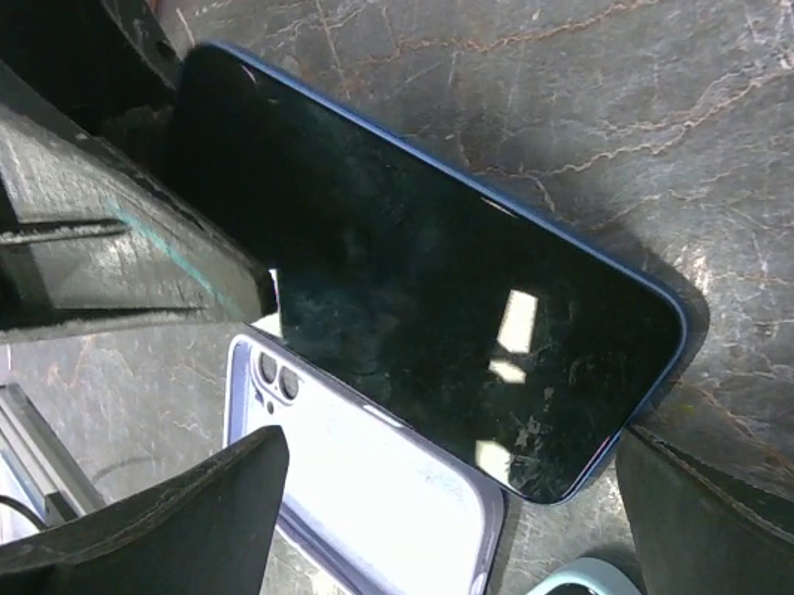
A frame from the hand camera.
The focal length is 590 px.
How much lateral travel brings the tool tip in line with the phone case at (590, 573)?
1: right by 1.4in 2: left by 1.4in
1
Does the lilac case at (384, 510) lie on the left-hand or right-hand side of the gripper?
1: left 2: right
1
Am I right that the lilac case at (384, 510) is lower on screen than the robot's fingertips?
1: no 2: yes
2
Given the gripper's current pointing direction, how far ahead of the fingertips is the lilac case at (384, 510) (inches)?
0.7in
